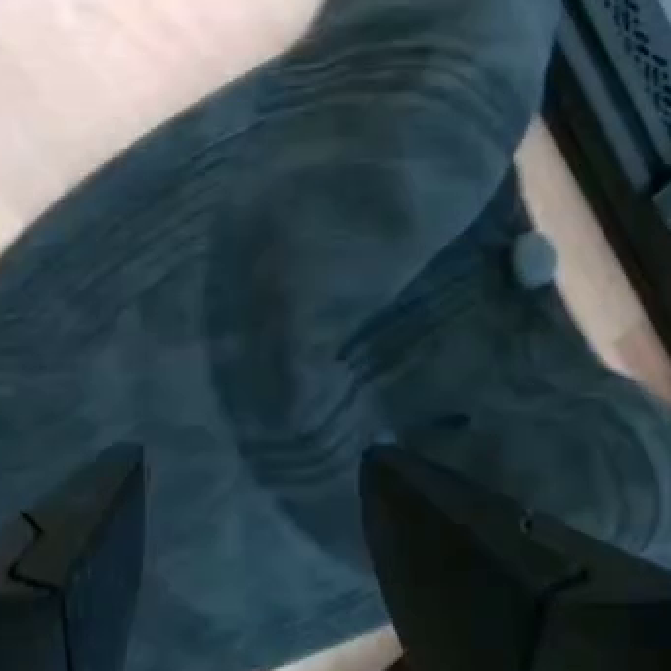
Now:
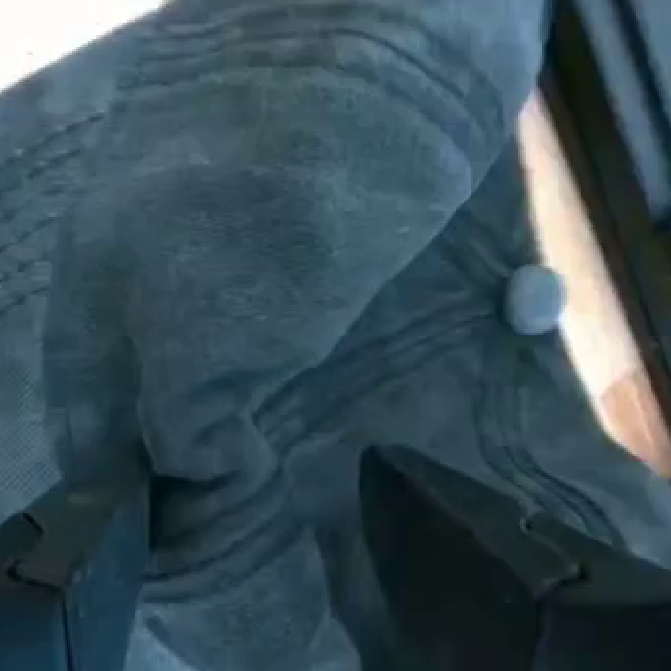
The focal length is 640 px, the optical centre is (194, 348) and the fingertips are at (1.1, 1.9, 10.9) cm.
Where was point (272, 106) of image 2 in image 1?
[372, 120]
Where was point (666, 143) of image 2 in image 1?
[639, 139]
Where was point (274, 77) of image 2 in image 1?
[373, 99]
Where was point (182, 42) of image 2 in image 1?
[305, 76]
